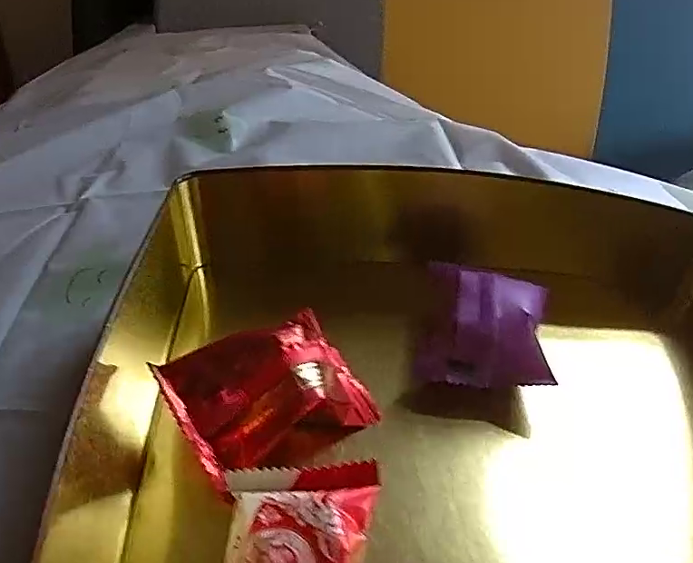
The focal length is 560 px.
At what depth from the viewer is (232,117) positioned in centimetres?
40.9

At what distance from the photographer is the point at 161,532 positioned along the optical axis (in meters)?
0.158

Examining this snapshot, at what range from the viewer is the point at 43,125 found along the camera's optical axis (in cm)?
45.7

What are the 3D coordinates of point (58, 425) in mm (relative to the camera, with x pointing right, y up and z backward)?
(-114, -53, -195)

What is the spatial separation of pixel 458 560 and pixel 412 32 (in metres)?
0.867

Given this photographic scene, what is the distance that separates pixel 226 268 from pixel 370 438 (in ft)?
0.385

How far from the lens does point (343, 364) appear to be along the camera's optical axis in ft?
0.682

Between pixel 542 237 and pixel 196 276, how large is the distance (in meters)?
0.169

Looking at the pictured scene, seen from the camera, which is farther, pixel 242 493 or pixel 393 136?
pixel 393 136

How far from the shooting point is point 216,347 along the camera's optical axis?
18.8 cm

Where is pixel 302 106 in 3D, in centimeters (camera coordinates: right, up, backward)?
(-3.0, 14.1, -43.0)

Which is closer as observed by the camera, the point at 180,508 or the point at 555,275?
the point at 180,508

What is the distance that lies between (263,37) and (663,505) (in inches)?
28.46

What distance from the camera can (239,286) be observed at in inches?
10.23

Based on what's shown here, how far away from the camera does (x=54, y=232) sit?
0.305 metres

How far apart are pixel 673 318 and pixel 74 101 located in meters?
0.559

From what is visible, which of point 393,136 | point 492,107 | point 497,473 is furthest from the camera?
point 492,107

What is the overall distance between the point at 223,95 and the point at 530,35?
637 mm

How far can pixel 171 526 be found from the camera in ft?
0.526

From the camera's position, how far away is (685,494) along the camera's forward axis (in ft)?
0.603

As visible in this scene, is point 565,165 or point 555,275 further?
point 565,165

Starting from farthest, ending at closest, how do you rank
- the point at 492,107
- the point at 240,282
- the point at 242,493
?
the point at 492,107, the point at 240,282, the point at 242,493

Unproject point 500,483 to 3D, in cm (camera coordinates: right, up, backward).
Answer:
(5.6, -6.8, -18.3)
